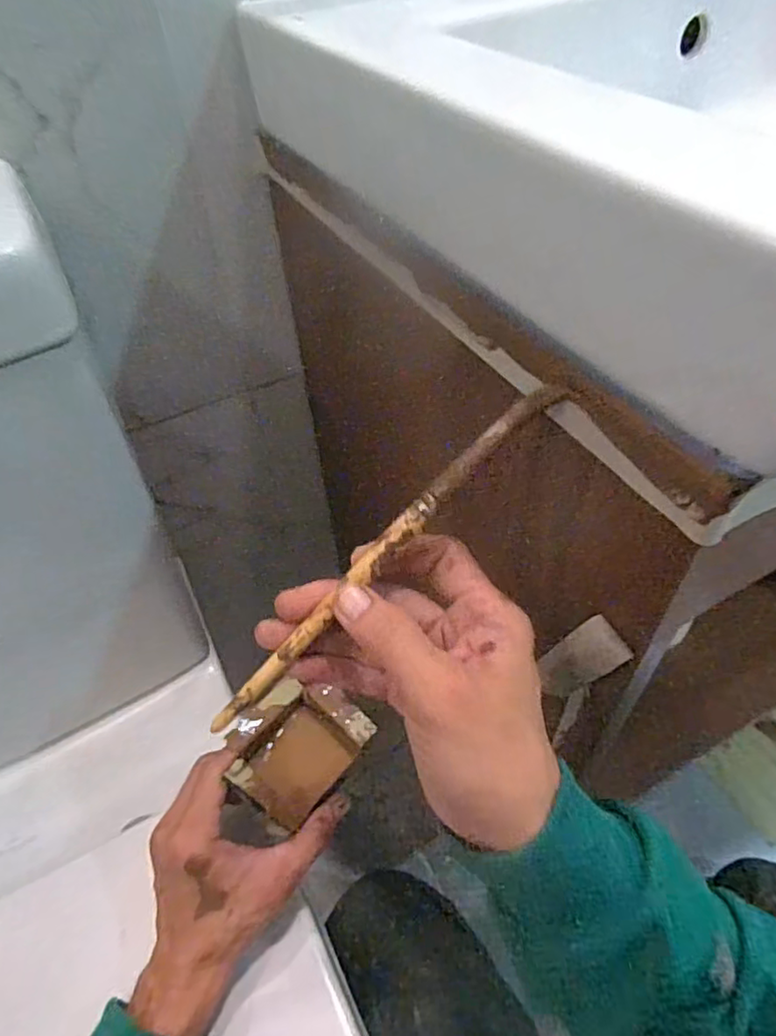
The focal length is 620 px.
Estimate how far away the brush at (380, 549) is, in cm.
26.6
